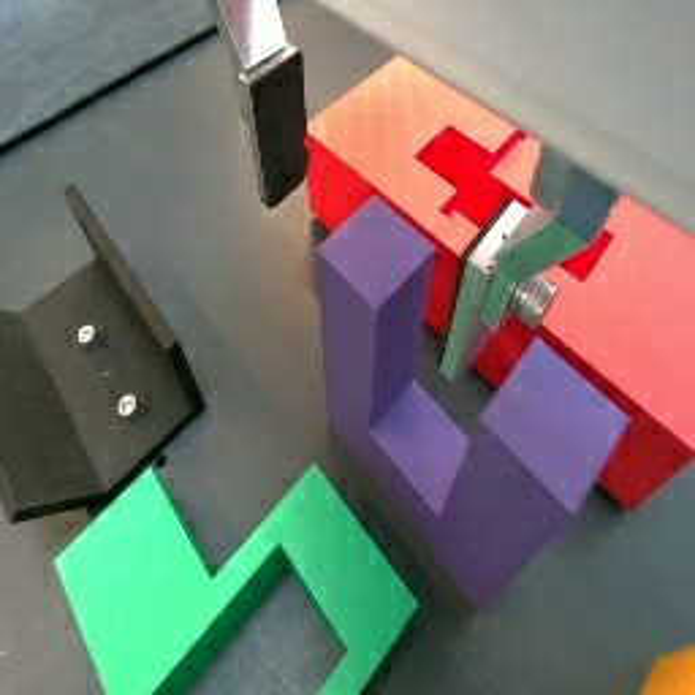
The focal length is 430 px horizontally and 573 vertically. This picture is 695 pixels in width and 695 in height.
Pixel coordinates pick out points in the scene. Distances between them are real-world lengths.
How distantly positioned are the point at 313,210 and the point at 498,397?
7.90 inches

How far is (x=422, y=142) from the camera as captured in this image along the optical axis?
247 millimetres

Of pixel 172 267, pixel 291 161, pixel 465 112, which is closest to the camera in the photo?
pixel 291 161

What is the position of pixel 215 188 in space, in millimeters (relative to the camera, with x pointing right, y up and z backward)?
(-93, 89, -315)

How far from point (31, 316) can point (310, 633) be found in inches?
8.65

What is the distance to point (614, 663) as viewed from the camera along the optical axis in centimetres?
17.7

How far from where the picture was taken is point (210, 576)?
0.566ft

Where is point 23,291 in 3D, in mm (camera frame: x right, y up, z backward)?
(-208, 27, -275)

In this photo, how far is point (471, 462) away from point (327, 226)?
0.186 metres

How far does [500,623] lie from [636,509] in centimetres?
8.3

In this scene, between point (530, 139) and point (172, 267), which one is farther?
point (172, 267)

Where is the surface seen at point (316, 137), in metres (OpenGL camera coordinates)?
(-0.014, 0.094, -0.251)

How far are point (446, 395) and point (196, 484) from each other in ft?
0.451

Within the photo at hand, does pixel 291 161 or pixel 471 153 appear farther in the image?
pixel 471 153

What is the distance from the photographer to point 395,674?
17.7 cm

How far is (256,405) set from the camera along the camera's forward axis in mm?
235

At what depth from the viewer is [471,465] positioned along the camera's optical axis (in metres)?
0.133

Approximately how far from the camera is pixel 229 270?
279 mm

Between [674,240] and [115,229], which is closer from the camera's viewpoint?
[674,240]

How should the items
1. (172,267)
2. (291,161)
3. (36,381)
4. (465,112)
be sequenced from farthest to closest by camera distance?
1. (172,267)
2. (465,112)
3. (36,381)
4. (291,161)

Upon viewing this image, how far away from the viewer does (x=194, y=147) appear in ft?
1.107

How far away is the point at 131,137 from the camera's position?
1.136 ft

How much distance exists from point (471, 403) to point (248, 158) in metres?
0.219
